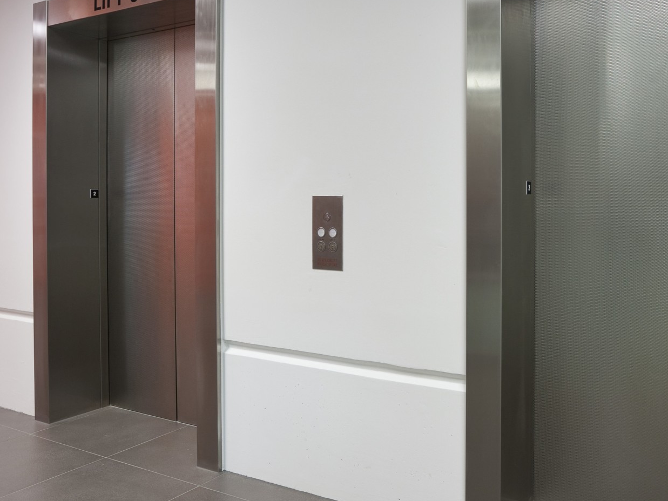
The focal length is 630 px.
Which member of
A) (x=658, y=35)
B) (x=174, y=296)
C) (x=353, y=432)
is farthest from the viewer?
(x=174, y=296)

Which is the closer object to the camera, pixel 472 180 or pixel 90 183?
pixel 472 180

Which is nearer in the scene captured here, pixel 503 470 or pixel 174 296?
pixel 503 470

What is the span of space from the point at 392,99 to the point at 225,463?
2.16 meters

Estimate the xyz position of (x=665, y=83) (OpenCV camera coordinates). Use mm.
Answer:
(1435, -720, 2561)

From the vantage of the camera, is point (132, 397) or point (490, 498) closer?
point (490, 498)

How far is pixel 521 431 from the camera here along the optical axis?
288 centimetres

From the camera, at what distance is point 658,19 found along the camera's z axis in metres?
2.55

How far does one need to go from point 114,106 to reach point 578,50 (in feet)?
10.6

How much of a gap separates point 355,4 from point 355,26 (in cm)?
10

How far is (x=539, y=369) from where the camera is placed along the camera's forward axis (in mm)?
2951

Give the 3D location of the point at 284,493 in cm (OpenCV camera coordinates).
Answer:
(-22, 120, 333)

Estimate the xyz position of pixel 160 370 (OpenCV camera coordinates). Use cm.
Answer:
(-114, 79, 452)

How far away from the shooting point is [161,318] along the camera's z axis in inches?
176

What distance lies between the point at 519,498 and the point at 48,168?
136 inches

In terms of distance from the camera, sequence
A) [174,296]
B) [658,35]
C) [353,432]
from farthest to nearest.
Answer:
[174,296], [353,432], [658,35]

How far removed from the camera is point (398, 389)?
296cm

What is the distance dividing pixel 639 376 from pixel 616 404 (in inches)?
6.4

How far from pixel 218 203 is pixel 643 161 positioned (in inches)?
85.0

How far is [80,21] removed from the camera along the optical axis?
13.5ft

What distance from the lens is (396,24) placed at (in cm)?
283

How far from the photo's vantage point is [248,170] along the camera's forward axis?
3411 mm

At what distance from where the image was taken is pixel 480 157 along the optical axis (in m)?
2.60
